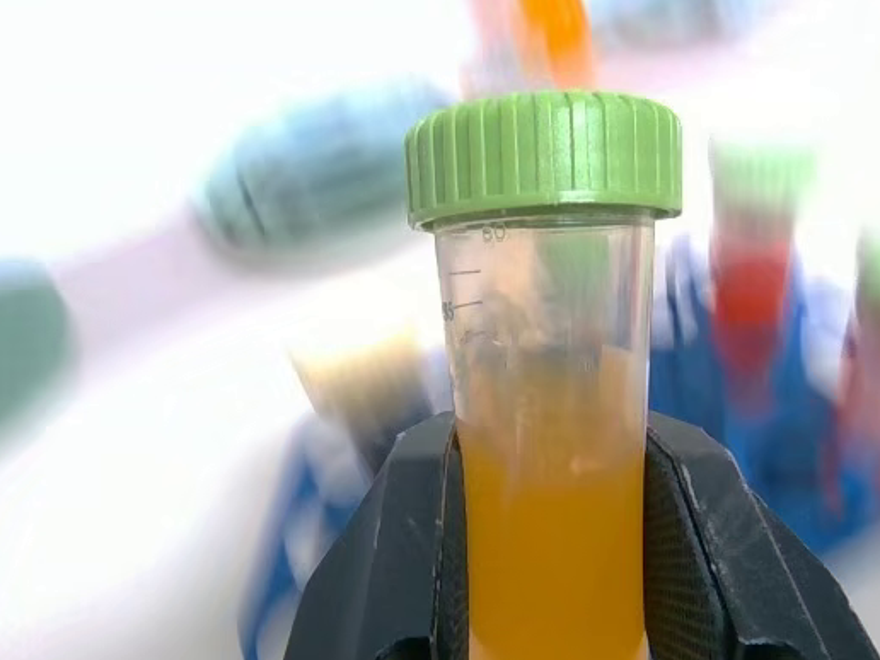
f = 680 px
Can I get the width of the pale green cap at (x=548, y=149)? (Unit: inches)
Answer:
Approximately 0.5 in.
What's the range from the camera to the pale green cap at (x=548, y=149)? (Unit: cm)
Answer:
Approximately 7.0 cm.
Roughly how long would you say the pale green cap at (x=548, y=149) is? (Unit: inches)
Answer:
Approximately 1.2 in.
